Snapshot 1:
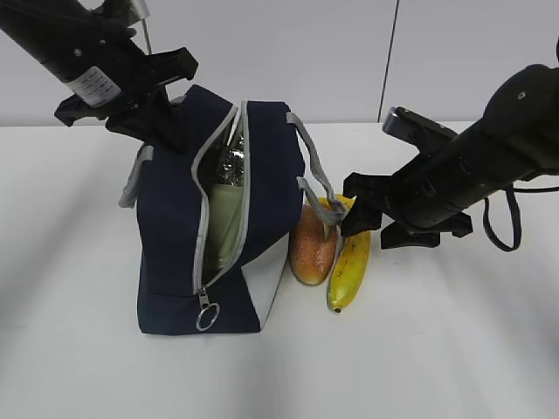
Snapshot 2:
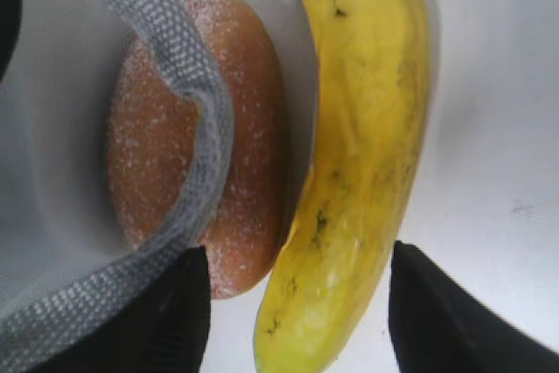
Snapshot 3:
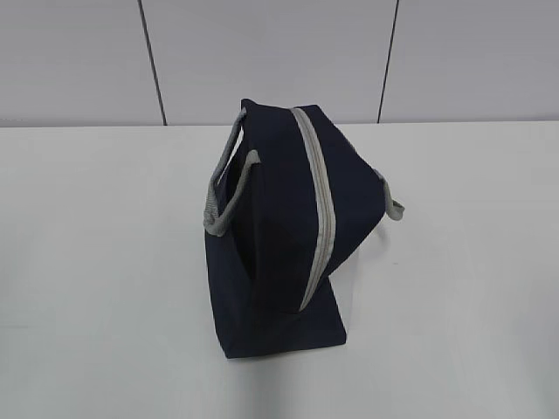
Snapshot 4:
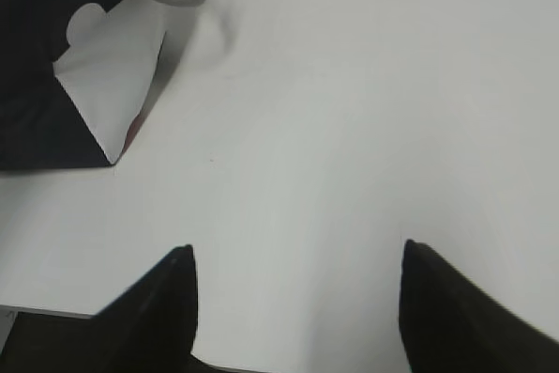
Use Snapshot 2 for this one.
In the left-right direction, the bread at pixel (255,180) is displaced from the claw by 0.5 inches to the left.
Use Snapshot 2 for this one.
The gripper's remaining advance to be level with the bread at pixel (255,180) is 1.7 inches.
